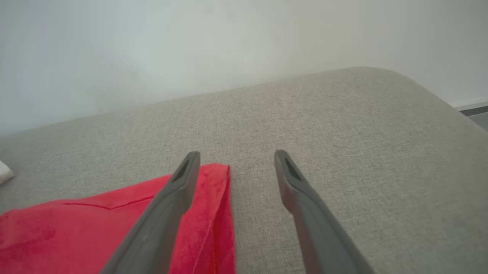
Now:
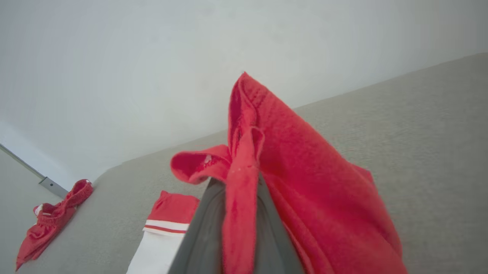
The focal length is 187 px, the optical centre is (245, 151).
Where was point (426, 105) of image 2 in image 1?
[303, 122]
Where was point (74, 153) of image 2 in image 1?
out of view
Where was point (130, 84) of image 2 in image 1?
out of view
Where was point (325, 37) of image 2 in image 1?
[217, 11]
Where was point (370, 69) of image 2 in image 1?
[266, 62]
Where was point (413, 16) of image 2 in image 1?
[310, 10]
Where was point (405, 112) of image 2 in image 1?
[281, 128]
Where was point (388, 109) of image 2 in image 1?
[265, 120]
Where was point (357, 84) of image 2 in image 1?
[252, 76]
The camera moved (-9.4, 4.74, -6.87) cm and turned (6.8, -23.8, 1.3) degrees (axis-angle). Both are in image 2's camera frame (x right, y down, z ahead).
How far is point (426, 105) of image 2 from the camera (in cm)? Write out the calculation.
In image 1: (303, 122)
Lens distortion: too large to triangulate
Depth ≈ 23.3 cm
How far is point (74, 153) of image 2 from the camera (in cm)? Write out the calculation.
In image 1: out of view, so can't triangulate
Depth ≈ 84.4 cm
